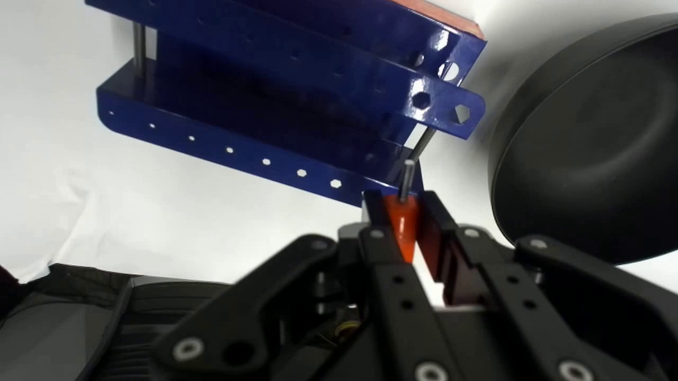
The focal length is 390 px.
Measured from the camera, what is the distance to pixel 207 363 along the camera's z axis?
0.07m

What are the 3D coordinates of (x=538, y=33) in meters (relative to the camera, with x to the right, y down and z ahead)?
(0.125, -0.101, 0.247)

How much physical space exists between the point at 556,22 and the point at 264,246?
30.9 centimetres

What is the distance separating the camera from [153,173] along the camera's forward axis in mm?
349

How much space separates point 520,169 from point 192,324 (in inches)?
10.55

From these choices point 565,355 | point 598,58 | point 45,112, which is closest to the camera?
point 565,355

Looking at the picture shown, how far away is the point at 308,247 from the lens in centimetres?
11.6

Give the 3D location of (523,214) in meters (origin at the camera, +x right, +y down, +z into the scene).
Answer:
(0.133, 0.016, 0.284)

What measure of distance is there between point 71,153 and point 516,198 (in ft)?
1.21

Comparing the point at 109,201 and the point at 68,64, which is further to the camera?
the point at 109,201

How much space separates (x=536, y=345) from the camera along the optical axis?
0.07 meters

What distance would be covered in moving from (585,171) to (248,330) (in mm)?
300

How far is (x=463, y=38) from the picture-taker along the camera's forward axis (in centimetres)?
19.8

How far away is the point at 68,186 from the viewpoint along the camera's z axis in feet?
1.18

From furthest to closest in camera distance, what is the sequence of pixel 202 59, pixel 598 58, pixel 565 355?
pixel 202 59, pixel 598 58, pixel 565 355

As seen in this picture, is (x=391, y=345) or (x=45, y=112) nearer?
(x=391, y=345)

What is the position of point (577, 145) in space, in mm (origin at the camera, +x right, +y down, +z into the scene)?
(174, -34, 286)

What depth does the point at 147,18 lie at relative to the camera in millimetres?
188

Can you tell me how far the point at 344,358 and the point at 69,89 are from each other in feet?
1.06

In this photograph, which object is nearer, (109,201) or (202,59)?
(202,59)

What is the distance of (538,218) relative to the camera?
290 mm

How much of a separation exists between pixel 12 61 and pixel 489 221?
15.84 inches

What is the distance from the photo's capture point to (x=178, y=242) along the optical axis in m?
0.40
